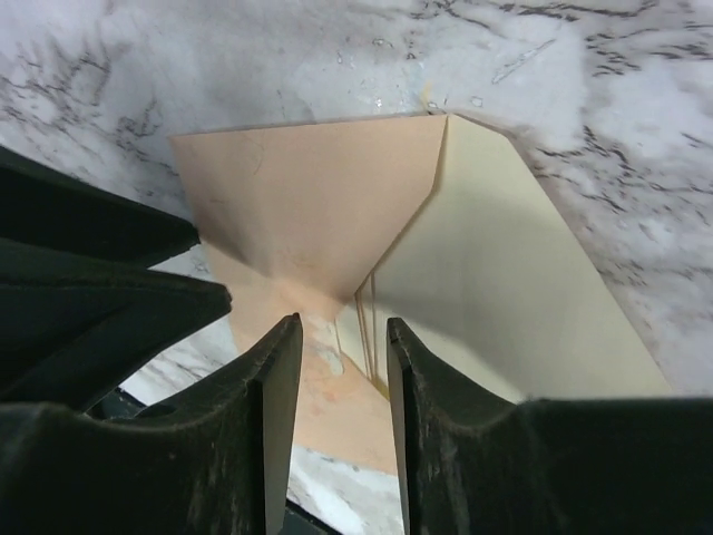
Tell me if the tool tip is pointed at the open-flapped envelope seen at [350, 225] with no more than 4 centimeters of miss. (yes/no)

yes

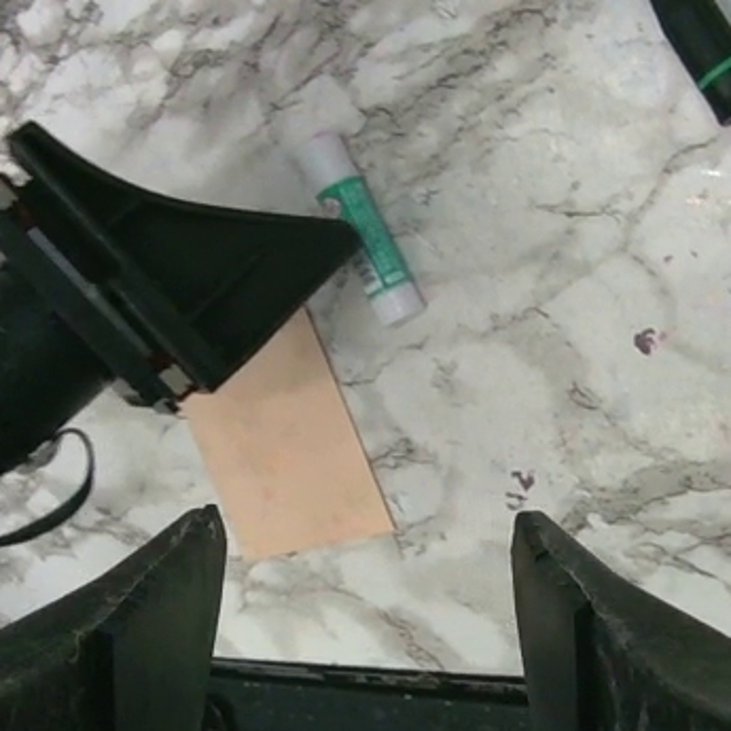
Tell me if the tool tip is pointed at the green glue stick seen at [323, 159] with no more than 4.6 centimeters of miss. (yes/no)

no

